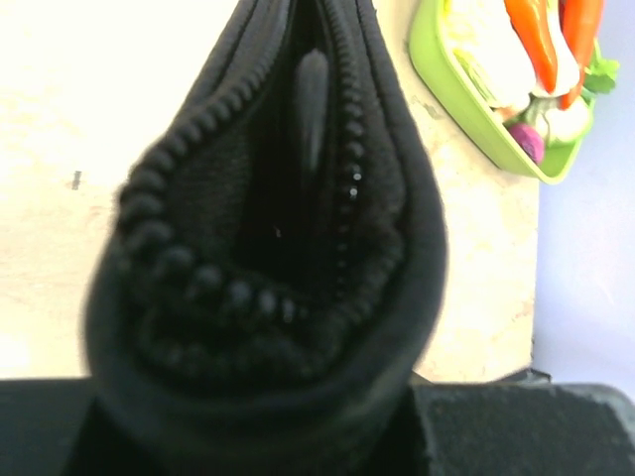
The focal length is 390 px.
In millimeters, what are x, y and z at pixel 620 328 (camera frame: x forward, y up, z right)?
(662, -152, 514)

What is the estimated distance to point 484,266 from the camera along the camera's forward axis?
2.095 feet

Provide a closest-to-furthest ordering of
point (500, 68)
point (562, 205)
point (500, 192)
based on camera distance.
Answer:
point (500, 68), point (500, 192), point (562, 205)

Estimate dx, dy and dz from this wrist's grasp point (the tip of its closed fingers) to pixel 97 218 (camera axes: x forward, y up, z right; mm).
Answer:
(186, 44, -189)

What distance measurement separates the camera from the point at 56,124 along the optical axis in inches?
12.32

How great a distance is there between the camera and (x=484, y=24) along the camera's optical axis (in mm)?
451

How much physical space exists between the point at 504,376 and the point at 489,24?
57.5cm

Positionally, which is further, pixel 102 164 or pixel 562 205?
pixel 562 205

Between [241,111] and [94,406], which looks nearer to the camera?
[94,406]

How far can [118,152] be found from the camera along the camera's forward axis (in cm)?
33.9

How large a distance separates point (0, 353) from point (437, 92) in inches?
21.71

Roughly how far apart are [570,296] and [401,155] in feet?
2.639

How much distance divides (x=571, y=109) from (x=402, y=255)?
640mm

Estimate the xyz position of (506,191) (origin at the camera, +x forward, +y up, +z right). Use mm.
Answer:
(658, 84, 312)

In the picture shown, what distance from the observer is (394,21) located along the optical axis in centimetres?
49.5

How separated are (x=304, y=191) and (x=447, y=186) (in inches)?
21.01

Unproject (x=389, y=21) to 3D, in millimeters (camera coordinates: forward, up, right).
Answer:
(491, 281, 84)

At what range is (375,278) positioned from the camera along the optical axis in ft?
0.209

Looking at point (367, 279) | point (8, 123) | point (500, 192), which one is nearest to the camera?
point (367, 279)

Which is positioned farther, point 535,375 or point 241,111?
point 535,375

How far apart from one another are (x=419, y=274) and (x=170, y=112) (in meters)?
0.359

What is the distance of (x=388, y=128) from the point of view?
0.074 meters

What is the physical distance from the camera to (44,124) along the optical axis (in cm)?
30.8

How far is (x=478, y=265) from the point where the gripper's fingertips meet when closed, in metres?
0.548

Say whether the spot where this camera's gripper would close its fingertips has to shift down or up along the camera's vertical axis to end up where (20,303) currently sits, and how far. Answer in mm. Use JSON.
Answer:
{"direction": "down", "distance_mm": 26}

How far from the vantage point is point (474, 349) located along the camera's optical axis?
2.107 ft

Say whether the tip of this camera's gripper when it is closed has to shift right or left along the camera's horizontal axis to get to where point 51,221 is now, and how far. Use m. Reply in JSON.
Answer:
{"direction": "left", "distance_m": 0.217}
